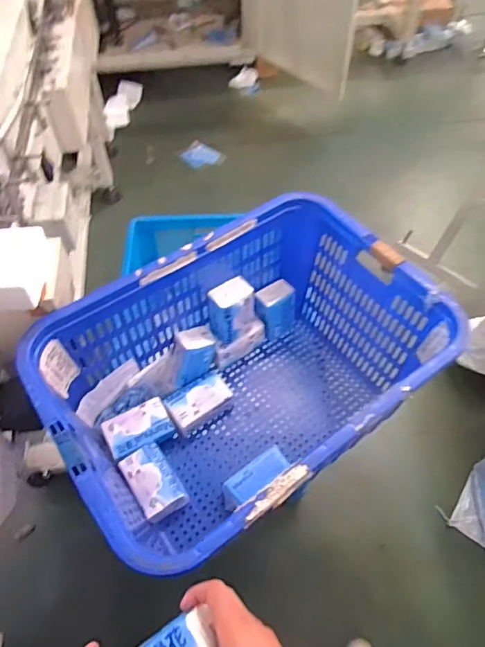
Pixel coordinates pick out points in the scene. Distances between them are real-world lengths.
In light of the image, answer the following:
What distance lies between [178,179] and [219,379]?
5.853 ft

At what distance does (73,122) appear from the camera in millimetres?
1599

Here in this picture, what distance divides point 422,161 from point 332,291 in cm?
171.0

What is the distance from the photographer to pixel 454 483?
1500 mm

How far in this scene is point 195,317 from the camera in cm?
111.1

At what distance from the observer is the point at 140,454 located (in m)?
1.020

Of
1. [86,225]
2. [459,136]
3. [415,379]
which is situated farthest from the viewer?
[459,136]

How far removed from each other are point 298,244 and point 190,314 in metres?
0.299

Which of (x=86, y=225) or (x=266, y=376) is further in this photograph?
(x=86, y=225)

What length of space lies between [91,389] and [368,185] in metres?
1.942

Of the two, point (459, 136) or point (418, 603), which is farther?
point (459, 136)

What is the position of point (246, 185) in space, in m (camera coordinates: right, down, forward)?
(0.021, -0.760, 2.641)

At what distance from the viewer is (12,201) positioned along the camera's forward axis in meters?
1.143

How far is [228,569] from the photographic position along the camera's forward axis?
131.8 centimetres

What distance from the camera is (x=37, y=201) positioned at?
1266 mm

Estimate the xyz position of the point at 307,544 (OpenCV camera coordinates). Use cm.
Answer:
(18.8, 63.5, 138.2)

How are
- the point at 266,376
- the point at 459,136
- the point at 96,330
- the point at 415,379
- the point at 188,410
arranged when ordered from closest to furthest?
the point at 415,379
the point at 96,330
the point at 188,410
the point at 266,376
the point at 459,136

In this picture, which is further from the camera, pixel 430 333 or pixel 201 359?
pixel 201 359

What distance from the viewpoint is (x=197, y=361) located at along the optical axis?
1.100 meters

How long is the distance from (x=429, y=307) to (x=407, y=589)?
0.869 meters

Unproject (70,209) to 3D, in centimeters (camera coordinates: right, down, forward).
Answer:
(-47.8, -31.6, 133.2)

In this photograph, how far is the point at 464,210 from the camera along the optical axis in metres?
1.857

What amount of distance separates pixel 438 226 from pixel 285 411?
1.497 m
